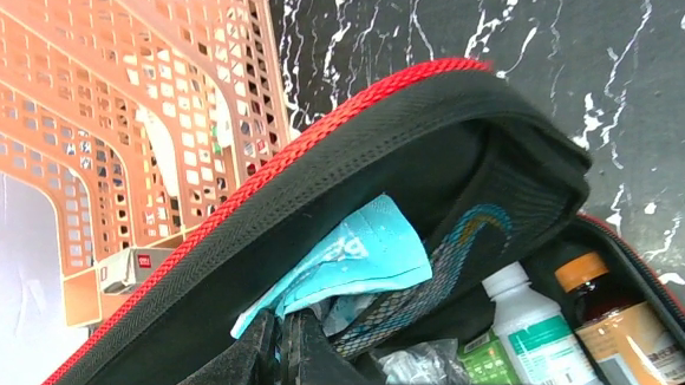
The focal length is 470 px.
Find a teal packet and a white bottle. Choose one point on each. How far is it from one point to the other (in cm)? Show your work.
Teal packet: at (373, 252), depth: about 12.9 cm
White bottle: at (541, 346), depth: about 29.7 cm
Difference across the image: about 14.3 cm
Depth difference = 29.7 - 12.9 = 16.8 cm
Distance = sqrt(difference across the image^2 + depth difference^2) = sqrt(14.3^2 + 16.8^2) = 22.1 cm
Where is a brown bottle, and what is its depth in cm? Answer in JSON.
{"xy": [641, 359], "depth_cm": 26.4}
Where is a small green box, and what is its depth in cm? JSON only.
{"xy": [484, 358], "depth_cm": 33.6}
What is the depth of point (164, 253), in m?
0.441
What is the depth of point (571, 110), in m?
0.334
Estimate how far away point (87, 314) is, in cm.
57.7
